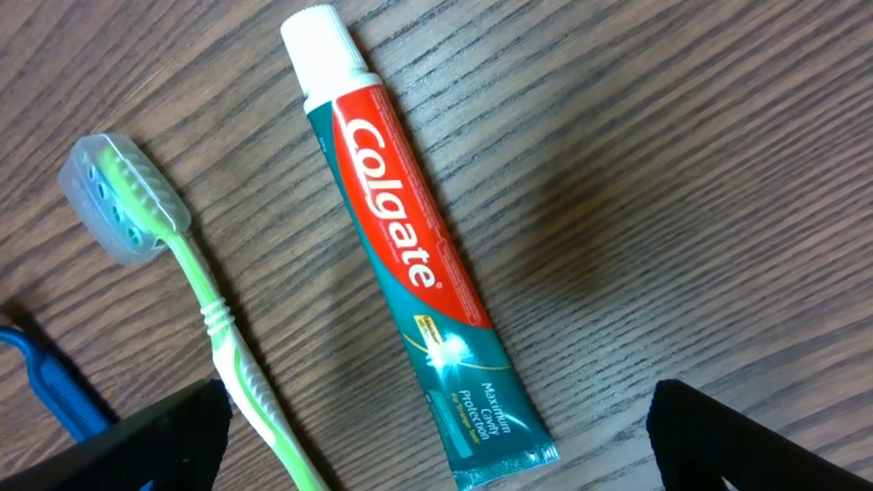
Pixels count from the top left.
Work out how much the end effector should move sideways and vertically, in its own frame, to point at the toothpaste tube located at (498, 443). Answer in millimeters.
20 to the right, 40 down

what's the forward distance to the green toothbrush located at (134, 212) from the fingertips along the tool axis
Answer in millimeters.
49

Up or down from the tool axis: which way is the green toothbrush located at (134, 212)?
up

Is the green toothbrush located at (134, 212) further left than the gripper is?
yes

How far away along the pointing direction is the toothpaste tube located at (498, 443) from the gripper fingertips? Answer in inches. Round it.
1

